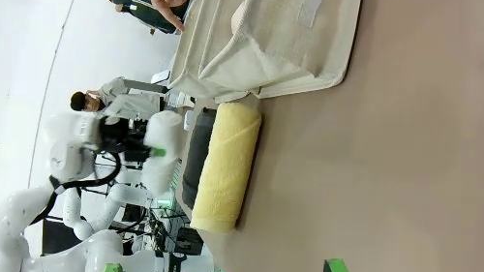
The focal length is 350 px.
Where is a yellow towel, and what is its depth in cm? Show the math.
Location: (225, 173)
Edge pixels: (211, 231), (243, 104)
Size in pixels = √((243 - 211)² + (231 - 104)²) = 131 px
Actual size ≈ 21.1 cm
Distance from the camera = focal length × actual size / size in pixels = 350 × 21.1 / 131 = 56.4 cm
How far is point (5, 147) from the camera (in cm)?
389.6
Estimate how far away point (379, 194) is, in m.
0.289
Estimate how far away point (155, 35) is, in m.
4.504
